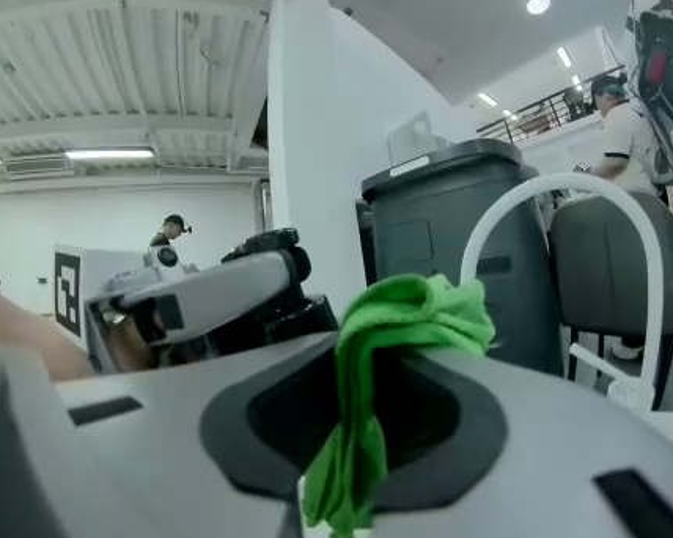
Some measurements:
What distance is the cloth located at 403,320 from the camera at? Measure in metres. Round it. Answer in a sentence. Measured from the camera, the cloth located at 403,320 is 0.09 m away.
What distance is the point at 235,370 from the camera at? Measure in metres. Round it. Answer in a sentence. Measured from the camera, the point at 235,370 is 0.08 m away.
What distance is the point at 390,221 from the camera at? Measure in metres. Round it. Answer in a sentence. Measured from the camera, the point at 390,221 is 0.74 m away.
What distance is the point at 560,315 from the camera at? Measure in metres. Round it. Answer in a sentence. Measured from the camera, the point at 560,315 is 0.58 m away.
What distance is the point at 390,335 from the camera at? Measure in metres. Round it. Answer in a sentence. Measured from the camera, the point at 390,335 is 0.09 m away.
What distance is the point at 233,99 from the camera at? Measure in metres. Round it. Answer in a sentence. Measured from the camera, the point at 233,99 is 2.11 m away.
